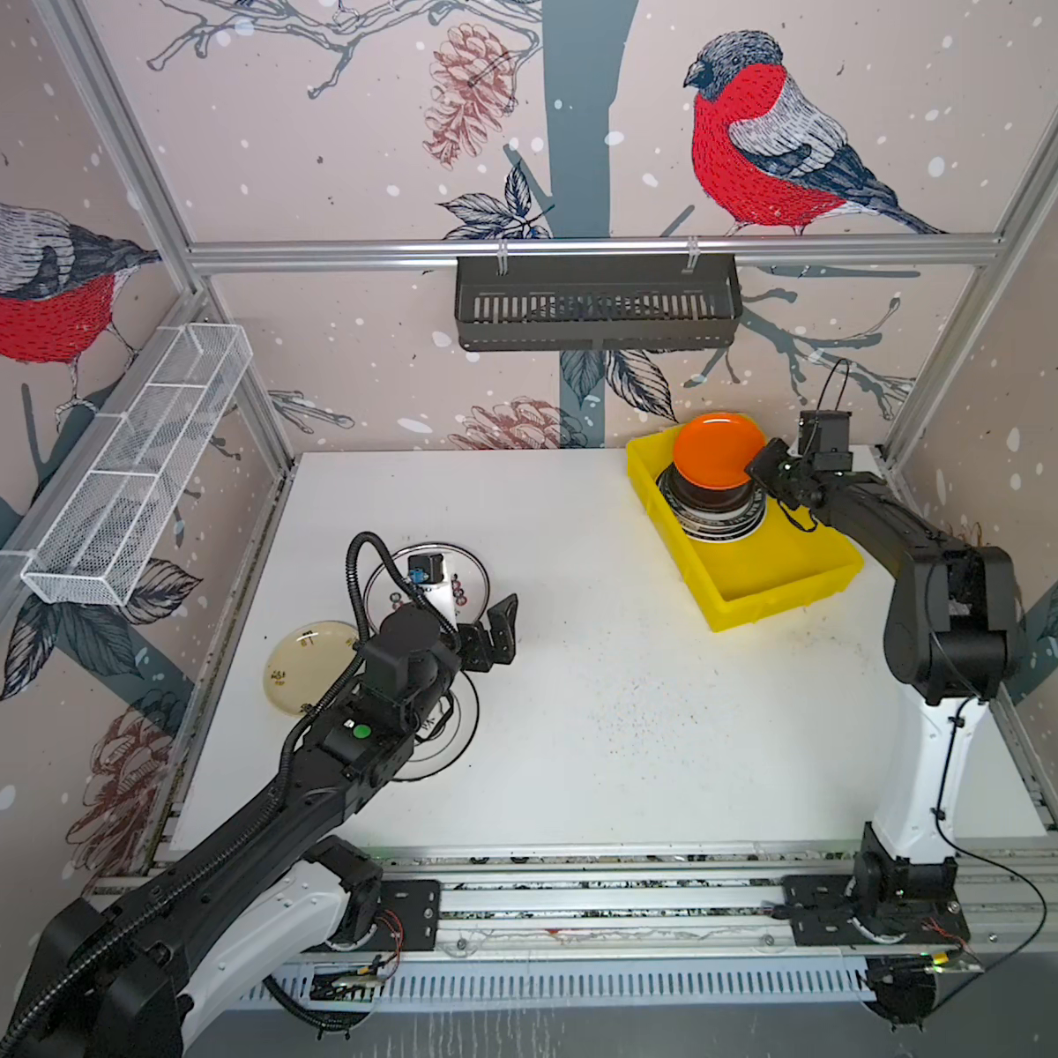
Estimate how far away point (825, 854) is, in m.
0.807
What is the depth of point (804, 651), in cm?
98.2
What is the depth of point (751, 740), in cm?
89.5
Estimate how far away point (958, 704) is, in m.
0.583
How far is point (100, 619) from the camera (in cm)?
79.7
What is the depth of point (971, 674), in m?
0.573
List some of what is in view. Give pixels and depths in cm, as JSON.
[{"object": "white wire mesh basket", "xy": [110, 518], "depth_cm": 74.3}, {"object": "black hanging basket", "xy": [508, 301], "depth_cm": 97.2}, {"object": "horizontal aluminium bar", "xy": [991, 253], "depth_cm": 95.9}]
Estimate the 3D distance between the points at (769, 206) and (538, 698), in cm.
79.7
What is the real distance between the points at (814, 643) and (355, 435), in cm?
90.6
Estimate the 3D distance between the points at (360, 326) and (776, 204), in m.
0.687
